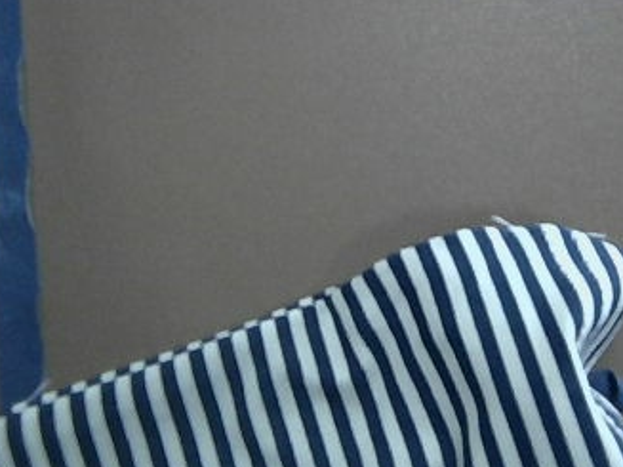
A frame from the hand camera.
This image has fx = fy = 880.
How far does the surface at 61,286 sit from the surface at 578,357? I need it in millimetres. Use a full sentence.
In the real scene, the surface at 578,357 and the surface at 61,286 are separated by 113 millimetres, point to point.
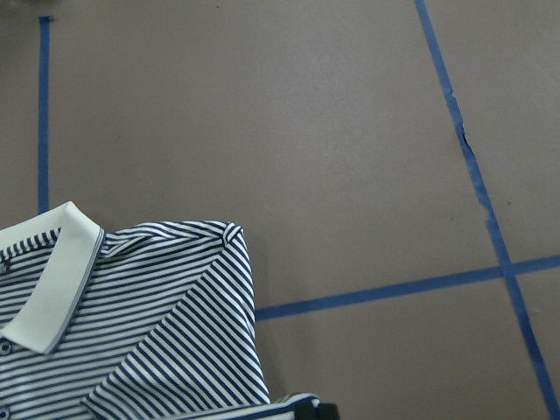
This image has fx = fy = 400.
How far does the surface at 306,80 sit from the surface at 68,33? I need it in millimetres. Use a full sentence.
In the real scene, the surface at 68,33 and the surface at 306,80 are separated by 260 millimetres, point to point.
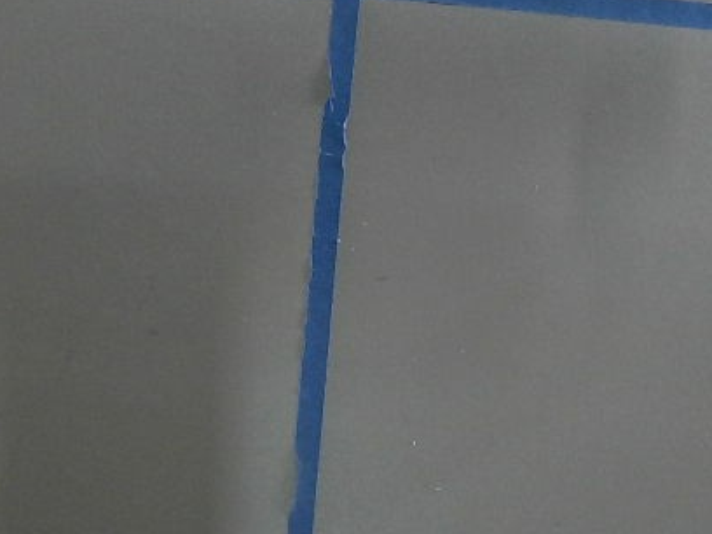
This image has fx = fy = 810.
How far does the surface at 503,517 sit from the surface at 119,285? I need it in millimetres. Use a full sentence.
In the real scene, the surface at 119,285 and the surface at 503,517 are separated by 176 millimetres, point to point.
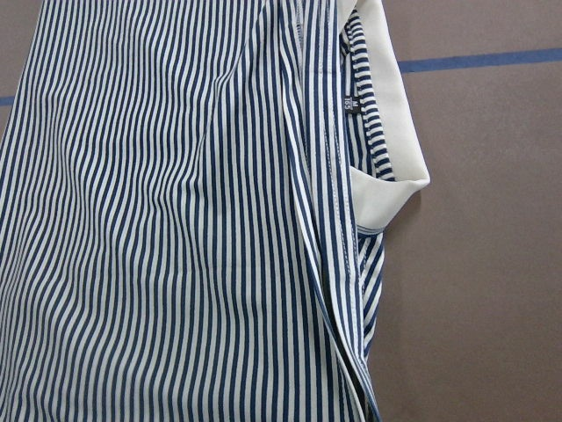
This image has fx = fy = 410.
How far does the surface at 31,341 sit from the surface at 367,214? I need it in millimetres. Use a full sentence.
In the real scene, the surface at 367,214 and the surface at 31,341 are separated by 243 millimetres, point to point.
